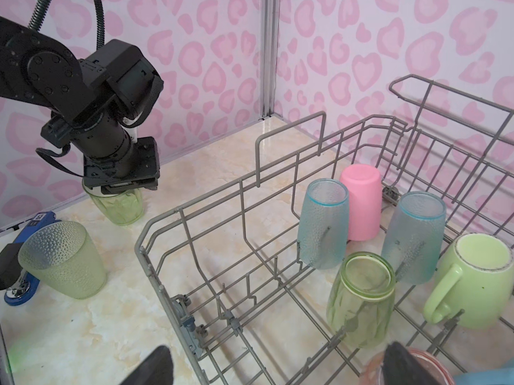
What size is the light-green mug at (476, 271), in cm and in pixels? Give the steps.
True size ≈ 11.6 cm
Edge pixels: (459, 324), (489, 235)
Size in pixels = √((489 - 459)² + (324 - 235)²) = 94 px
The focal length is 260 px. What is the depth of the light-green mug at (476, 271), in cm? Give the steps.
Distance from the camera = focal length · true size / size in pixels = 260 · 11.6 / 94 = 32.1 cm
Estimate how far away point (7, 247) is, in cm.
38.6
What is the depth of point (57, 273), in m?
0.330
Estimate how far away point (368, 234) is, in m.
0.429
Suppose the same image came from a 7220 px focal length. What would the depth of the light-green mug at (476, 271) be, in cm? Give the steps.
Distance from the camera = focal length · true size / size in pixels = 7220 · 11.6 / 94 = 891.0 cm
